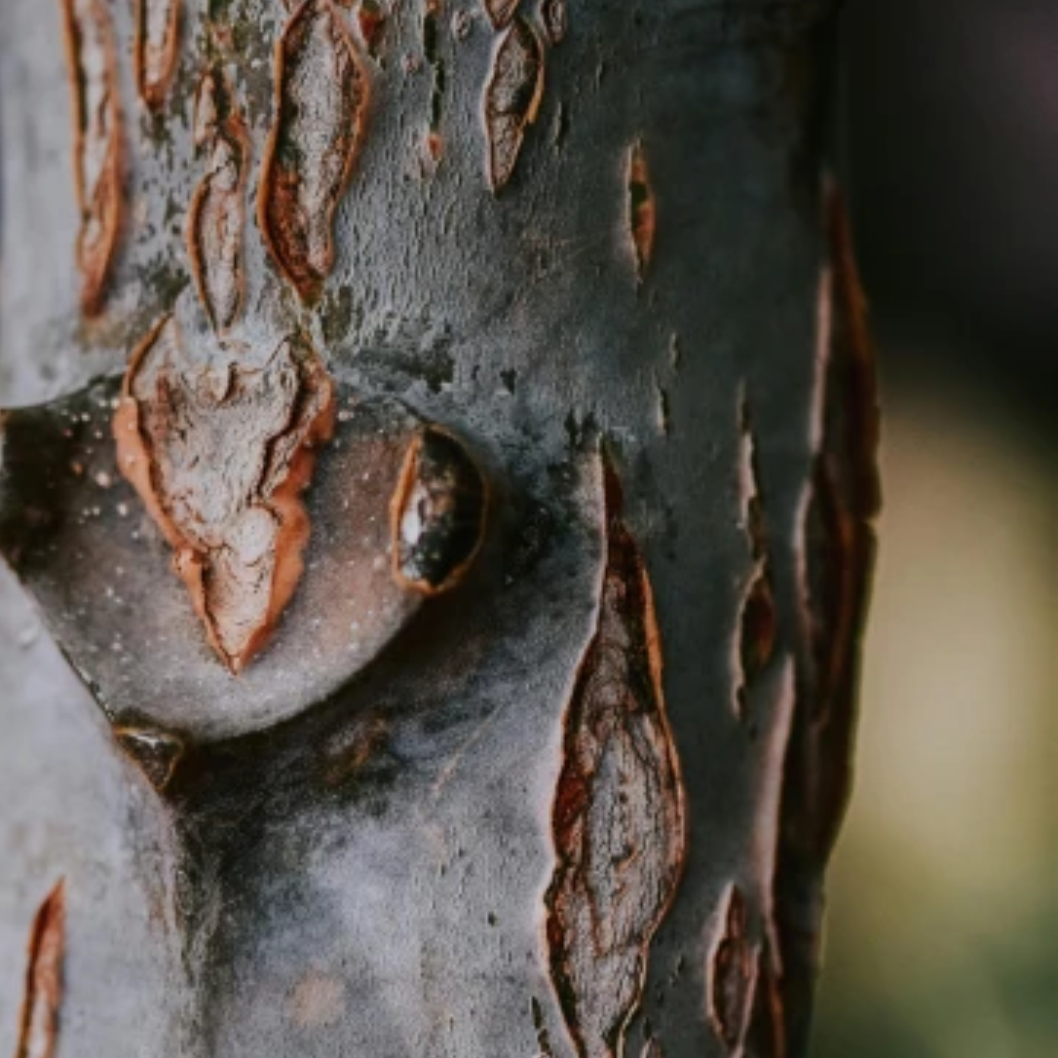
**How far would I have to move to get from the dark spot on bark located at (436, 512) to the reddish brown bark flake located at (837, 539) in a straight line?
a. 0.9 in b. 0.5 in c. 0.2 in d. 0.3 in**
a. 0.9 in

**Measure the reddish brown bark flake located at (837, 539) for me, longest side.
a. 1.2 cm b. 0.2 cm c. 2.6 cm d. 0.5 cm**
c. 2.6 cm

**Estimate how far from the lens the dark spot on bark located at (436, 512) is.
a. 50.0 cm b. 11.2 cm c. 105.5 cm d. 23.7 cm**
b. 11.2 cm

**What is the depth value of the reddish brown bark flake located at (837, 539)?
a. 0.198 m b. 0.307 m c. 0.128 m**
c. 0.128 m

